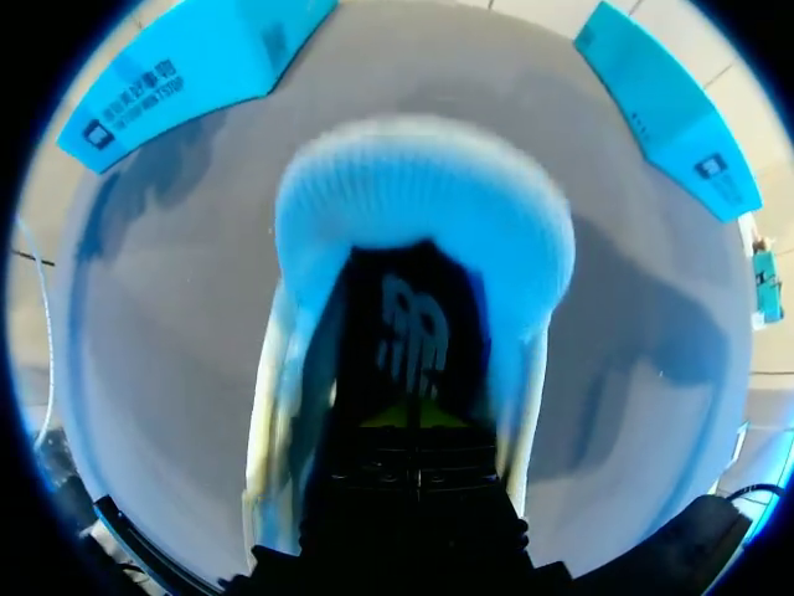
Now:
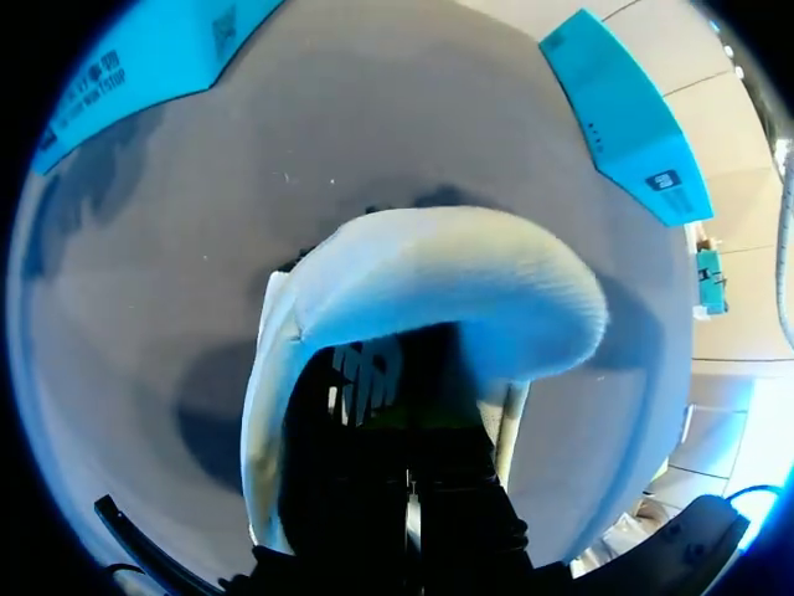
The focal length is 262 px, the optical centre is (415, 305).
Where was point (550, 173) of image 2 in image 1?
[598, 163]
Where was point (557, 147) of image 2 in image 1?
[603, 138]
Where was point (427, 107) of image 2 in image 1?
[471, 103]
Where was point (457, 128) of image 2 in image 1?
[502, 121]
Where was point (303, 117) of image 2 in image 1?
[355, 116]
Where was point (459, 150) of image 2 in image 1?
[506, 141]
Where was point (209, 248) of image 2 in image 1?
[268, 230]
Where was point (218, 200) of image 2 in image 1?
[279, 188]
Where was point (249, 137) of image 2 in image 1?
[306, 135]
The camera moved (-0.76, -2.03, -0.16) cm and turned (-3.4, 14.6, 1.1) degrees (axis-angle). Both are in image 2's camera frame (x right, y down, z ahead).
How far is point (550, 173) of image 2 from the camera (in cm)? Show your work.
In image 1: (598, 163)
Lens distortion: too large to triangulate
Depth by eye ≈ 20.0 cm
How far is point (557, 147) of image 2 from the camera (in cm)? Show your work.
In image 1: (603, 138)
Lens distortion: too large to triangulate
Depth by eye ≈ 21.0 cm
